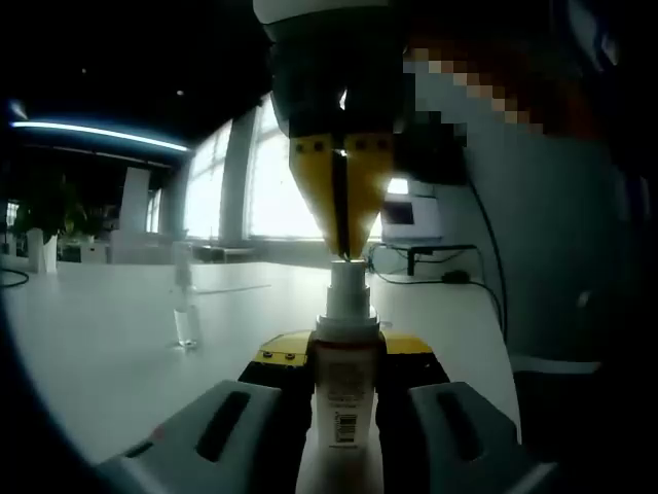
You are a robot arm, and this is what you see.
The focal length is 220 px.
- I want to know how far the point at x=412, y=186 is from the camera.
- About 111.3 centimeters.
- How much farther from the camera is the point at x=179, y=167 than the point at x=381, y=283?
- My estimate is 304.1 centimeters.
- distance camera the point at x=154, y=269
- Its depth is about 68.2 centimeters.
